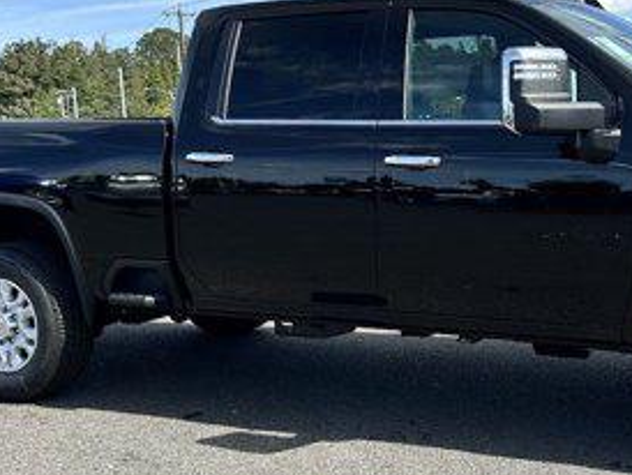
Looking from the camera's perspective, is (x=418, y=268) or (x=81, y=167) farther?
(x=81, y=167)

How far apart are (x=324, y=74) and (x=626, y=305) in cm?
177

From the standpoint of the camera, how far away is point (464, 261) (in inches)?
187

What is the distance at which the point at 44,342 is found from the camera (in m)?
6.08

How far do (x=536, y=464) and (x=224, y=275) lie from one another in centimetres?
173

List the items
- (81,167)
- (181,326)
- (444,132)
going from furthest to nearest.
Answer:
(181,326) > (81,167) > (444,132)

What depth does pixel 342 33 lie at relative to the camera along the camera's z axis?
17.3 ft

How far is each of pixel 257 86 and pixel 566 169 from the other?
1.66 metres

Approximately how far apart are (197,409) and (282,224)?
1.25 metres

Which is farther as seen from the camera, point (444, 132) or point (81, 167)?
point (81, 167)

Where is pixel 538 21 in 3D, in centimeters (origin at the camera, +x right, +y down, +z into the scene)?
(92, -90, 469)

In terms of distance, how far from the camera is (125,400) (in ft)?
20.6

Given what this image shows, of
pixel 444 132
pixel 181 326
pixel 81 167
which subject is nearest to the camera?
pixel 444 132

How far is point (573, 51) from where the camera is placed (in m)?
4.57

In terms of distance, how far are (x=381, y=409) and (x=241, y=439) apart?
75 centimetres

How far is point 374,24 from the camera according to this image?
5.18m

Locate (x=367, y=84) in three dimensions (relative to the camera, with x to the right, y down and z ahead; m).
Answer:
(0.23, -0.68, 5.12)

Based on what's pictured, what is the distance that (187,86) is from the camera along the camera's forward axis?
563 centimetres

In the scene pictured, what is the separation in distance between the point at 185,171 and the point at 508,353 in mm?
2379

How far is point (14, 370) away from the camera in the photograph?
20.4ft

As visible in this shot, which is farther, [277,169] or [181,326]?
[181,326]

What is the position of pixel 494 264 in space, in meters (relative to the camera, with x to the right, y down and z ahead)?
(0.73, 0.11, 4.68)

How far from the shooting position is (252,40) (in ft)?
18.2
